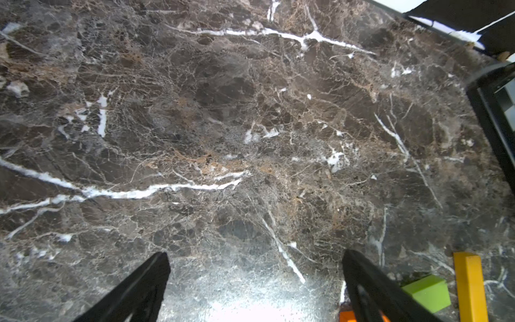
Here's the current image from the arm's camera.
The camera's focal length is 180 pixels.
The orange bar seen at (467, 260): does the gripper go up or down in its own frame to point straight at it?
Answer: Down.
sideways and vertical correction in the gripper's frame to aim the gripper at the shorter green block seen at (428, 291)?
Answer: Right: 22.0 centimeters, then down: 15.5 centimeters.
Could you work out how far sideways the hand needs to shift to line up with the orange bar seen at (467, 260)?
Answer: Right: 29.8 centimeters.
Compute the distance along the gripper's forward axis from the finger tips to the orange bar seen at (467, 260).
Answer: 9.9 centimeters.
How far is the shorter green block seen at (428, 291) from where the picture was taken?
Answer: 22.6 centimeters.
